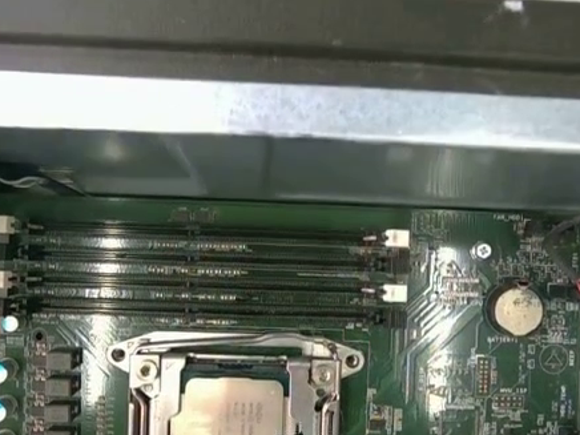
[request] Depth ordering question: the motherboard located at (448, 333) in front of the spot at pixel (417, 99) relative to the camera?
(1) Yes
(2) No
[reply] 2
